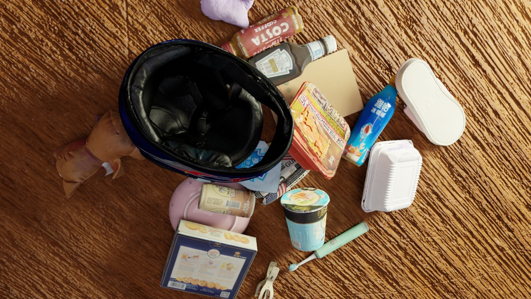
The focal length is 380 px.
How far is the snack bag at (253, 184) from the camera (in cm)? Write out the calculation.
Endpoints: (197, 178), (274, 192)
True size ≈ 17.2 cm
Size in pixels = √((274 − 197)² + (192 − 178)²) = 78 px
Depth = focal length × true size / size in pixels = 380 × 17.2 / 78 = 83.8 cm
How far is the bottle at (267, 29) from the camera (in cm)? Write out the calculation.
Endpoints: (229, 51), (301, 15)
True size ≈ 16.7 cm
Size in pixels = √((301 − 229)² + (51 − 15)²) = 80 px
Depth = focal length × true size / size in pixels = 380 × 16.7 / 80 = 79.3 cm
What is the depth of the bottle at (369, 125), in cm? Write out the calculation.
Endpoints: (395, 75), (345, 158)
True size ≈ 22.2 cm
Size in pixels = √((395 − 345)² + (158 − 75)²) = 97 px
Depth = focal length × true size / size in pixels = 380 × 22.2 / 97 = 87.0 cm
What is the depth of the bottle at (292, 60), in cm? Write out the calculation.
Endpoints: (260, 72), (335, 39)
True size ≈ 17.5 cm
Size in pixels = √((335 − 260)² + (72 − 39)²) = 82 px
Depth = focal length × true size / size in pixels = 380 × 17.5 / 82 = 81.1 cm
